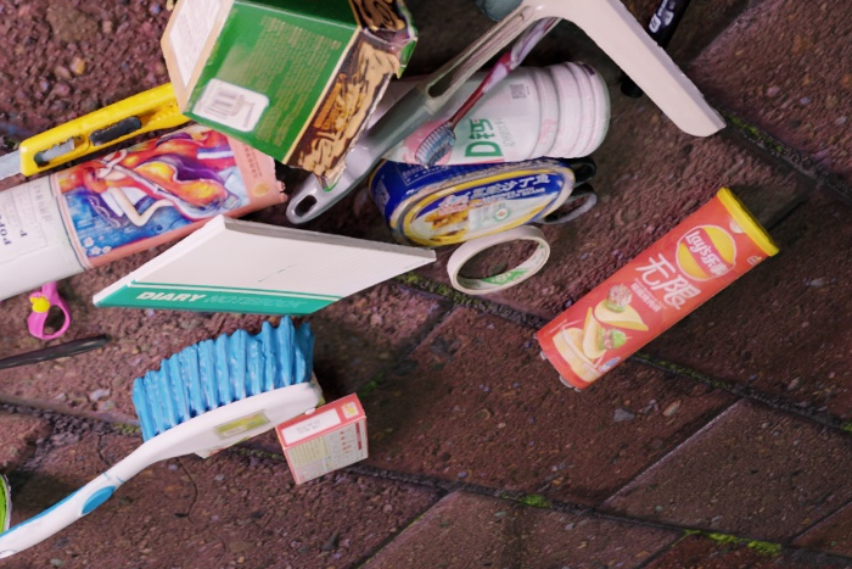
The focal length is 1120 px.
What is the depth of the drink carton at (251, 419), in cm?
96.8
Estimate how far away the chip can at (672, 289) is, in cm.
99.9
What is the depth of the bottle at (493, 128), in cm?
77.0
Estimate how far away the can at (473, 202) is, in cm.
83.7
